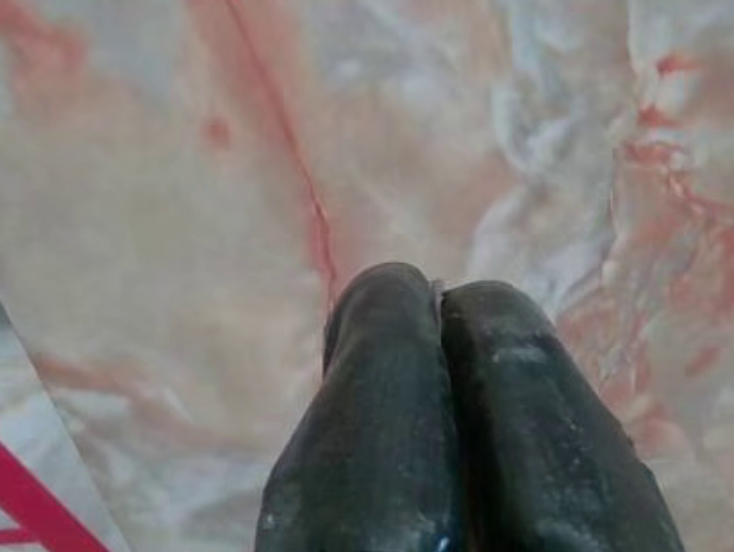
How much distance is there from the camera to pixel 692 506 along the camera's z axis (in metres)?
0.522

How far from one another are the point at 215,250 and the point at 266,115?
0.065m

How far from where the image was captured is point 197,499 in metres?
0.407

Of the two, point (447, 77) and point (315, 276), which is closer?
point (447, 77)

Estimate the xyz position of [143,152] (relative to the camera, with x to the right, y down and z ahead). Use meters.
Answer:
(-0.085, -0.047, 0.285)

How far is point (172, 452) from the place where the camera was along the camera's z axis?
0.382 meters

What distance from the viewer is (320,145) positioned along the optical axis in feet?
0.975

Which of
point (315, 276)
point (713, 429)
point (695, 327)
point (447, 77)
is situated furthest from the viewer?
point (713, 429)

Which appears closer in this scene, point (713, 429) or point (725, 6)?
point (725, 6)

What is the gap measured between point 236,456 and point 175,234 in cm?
14.2

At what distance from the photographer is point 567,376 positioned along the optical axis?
68 mm

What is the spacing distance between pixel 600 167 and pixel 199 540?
0.307 meters

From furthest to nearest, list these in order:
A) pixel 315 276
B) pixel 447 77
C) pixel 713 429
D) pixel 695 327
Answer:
pixel 713 429 > pixel 695 327 > pixel 315 276 > pixel 447 77

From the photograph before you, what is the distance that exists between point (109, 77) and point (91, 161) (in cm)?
3.4

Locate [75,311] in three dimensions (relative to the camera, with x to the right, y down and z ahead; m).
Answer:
(-0.126, 0.016, 0.321)

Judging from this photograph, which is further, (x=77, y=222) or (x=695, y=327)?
(x=695, y=327)

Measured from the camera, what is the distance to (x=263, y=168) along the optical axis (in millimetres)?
298

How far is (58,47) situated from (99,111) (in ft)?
0.083

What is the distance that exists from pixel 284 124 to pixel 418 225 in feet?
0.253

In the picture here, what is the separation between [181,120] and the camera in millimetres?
280

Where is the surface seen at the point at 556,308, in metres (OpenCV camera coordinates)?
(0.098, 0.017, 0.376)

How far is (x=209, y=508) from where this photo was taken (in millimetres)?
413

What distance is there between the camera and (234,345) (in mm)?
348
